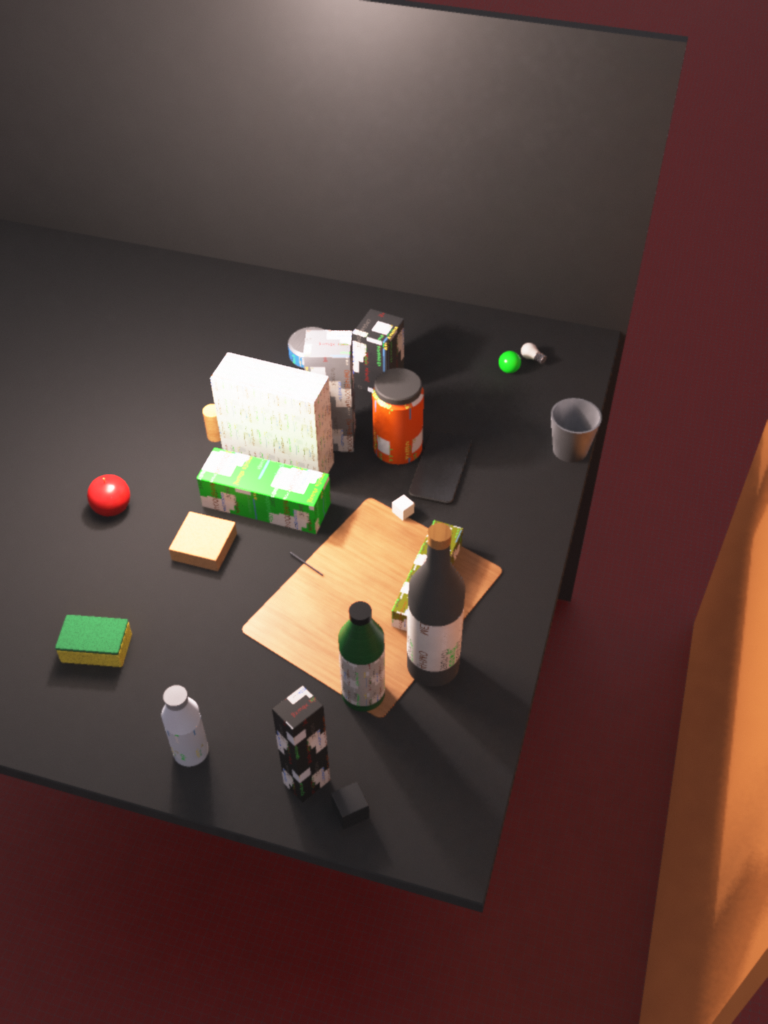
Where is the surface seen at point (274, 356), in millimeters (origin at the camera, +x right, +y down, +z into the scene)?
(-204, -290, 2042)

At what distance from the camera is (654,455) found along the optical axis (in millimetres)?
3065

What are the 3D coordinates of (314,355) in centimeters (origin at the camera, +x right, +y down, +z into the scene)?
(-10.9, -24.6, 172.1)

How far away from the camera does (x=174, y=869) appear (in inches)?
90.27

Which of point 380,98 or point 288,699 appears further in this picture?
point 380,98

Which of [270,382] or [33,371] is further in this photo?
[33,371]

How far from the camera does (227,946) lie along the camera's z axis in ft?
7.180

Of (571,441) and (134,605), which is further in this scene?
(571,441)

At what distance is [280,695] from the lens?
5.136ft

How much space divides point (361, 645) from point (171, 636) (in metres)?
0.351

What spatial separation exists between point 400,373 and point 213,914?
1197 mm

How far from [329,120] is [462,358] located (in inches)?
19.02

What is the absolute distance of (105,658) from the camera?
158.3 centimetres

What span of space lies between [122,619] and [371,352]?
0.639 m

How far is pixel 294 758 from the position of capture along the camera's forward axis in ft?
4.496

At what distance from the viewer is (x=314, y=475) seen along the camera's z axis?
1.750m

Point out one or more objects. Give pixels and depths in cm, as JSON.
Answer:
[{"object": "bulb", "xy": [532, 353], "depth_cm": 201.1}, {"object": "cylinder", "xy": [211, 423], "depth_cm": 186.4}]

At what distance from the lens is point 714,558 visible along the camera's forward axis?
2.825 meters
